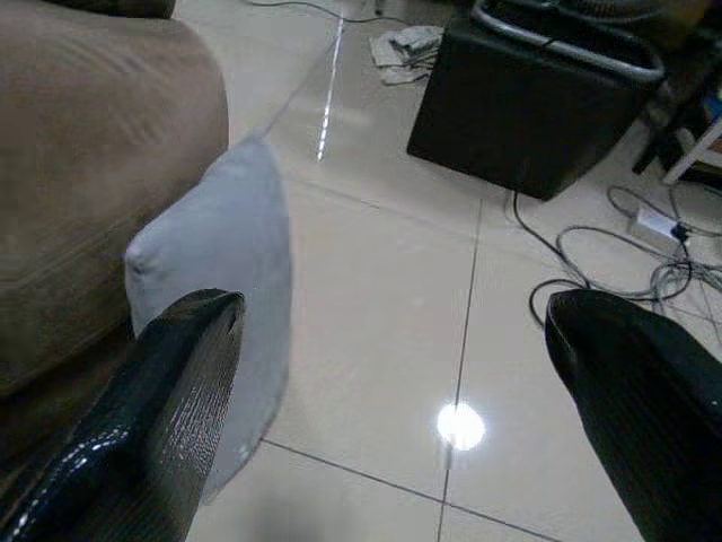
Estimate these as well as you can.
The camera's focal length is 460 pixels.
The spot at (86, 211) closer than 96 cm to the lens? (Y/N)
Y
